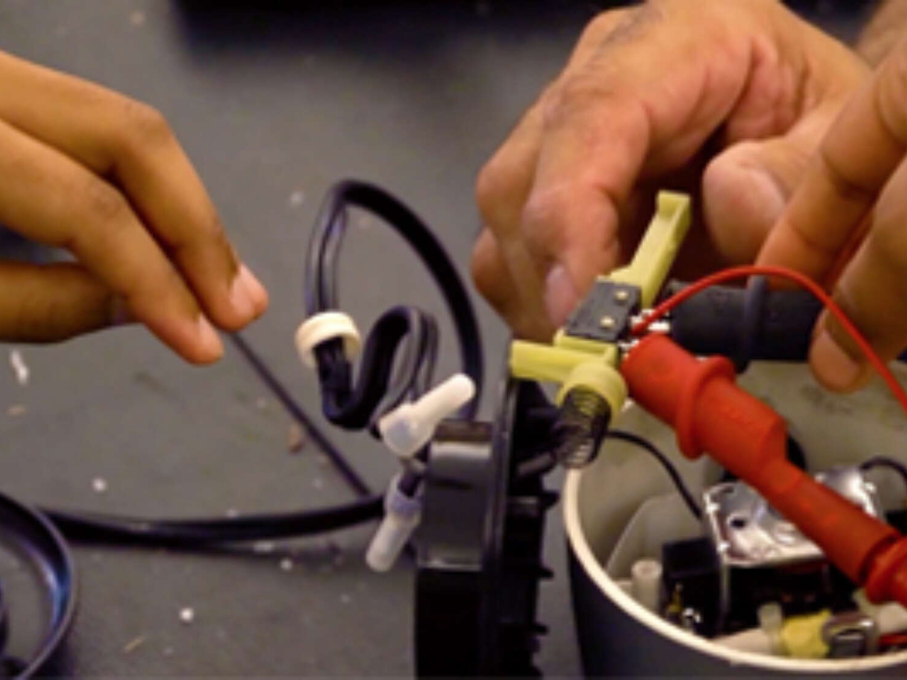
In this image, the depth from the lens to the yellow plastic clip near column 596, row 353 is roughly 32 cm.
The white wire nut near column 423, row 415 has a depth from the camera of 34 cm.
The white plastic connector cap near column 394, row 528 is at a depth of 37 cm.
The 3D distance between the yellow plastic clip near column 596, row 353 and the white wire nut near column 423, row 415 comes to 5 cm.
